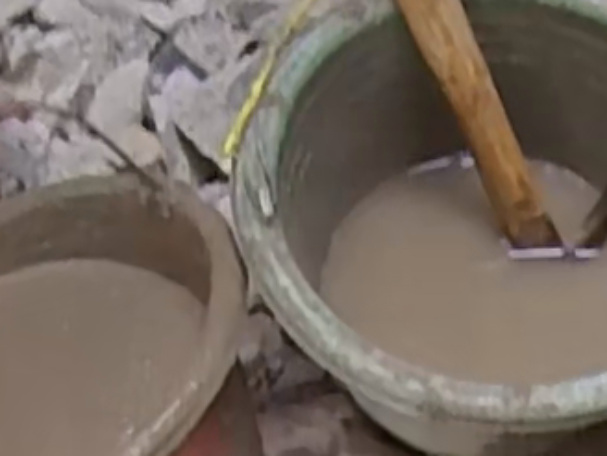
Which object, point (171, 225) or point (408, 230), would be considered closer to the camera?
point (171, 225)

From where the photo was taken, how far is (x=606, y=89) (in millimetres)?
658

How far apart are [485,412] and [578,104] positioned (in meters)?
0.26

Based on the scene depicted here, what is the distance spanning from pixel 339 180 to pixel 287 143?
0.10m

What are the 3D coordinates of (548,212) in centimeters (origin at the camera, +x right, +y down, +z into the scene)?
(16.3, -1.1, 72.1)

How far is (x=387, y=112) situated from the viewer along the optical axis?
0.71 m

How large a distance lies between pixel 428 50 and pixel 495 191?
99 mm

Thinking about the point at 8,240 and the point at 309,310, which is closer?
the point at 309,310

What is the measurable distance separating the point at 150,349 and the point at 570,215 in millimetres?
285

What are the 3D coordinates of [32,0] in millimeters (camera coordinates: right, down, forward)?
(-241, -203, 1023)

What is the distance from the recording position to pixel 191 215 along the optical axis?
24.31 inches

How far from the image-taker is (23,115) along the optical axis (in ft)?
3.03

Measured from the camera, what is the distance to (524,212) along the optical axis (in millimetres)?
692

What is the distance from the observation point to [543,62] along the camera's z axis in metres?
0.68

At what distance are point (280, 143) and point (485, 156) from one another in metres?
0.14

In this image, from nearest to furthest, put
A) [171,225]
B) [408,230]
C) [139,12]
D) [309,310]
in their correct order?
[309,310], [171,225], [408,230], [139,12]

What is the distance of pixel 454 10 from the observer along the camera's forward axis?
643 millimetres

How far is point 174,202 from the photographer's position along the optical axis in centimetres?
62.6

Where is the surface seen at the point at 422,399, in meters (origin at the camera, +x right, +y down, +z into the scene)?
(0.055, 0.079, 0.506)

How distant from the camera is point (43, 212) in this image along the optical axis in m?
0.67

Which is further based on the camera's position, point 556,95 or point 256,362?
point 256,362

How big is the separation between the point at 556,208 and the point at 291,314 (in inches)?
10.37

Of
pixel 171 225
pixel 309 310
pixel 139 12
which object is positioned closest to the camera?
pixel 309 310
